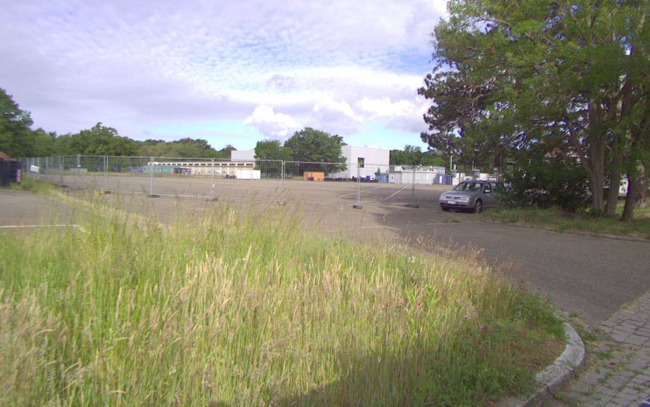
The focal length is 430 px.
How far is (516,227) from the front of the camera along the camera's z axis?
14.1 m

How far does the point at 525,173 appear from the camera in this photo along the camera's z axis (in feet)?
55.7

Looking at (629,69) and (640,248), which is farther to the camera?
(629,69)

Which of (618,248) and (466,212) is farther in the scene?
(466,212)

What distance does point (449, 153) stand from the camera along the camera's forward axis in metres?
23.7

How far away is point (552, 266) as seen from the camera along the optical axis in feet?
25.6

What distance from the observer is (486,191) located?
19.7m

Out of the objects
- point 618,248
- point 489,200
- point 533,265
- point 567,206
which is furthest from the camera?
point 489,200

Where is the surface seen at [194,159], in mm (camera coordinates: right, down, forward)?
(-6316, -2053, 20609)

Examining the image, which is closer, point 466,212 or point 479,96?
point 466,212

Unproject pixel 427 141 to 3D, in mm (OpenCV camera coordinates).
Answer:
(5697, -3326, 24198)

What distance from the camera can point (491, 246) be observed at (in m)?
9.73

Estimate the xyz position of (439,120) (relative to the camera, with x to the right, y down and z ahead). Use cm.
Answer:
(628, -441, 2393)

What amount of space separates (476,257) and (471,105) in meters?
16.5

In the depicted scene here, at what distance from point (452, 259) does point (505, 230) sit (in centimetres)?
570

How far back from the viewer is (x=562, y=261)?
829cm

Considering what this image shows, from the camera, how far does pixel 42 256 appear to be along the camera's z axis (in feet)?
13.8

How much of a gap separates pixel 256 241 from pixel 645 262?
7.99 metres

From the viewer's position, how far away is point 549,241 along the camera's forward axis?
35.4ft

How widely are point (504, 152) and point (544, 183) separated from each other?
12326 millimetres

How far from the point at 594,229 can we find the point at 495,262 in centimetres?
755

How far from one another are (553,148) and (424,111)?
8.62 m

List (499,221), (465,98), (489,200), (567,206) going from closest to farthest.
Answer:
(499,221), (567,206), (489,200), (465,98)
